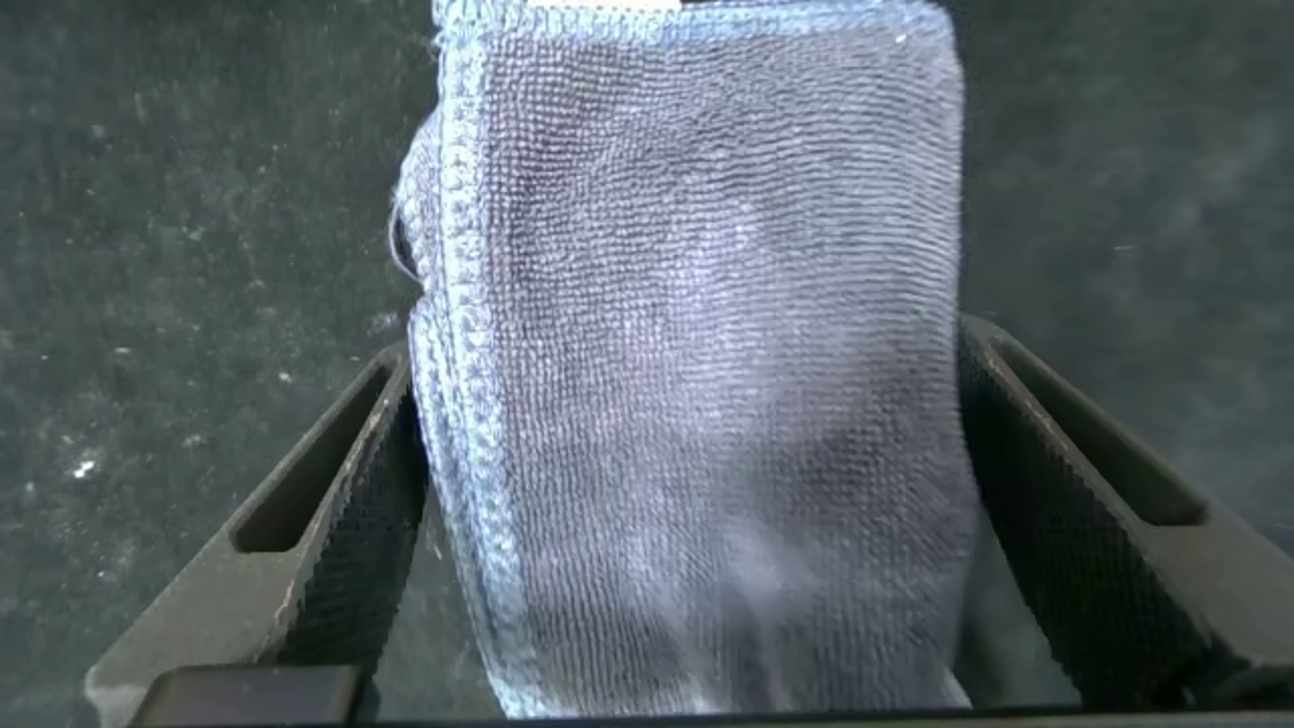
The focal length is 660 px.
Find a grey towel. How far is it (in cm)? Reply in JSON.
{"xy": [676, 195], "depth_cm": 9.3}
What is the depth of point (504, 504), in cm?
9.4
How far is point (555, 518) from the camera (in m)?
0.095
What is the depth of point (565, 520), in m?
0.095
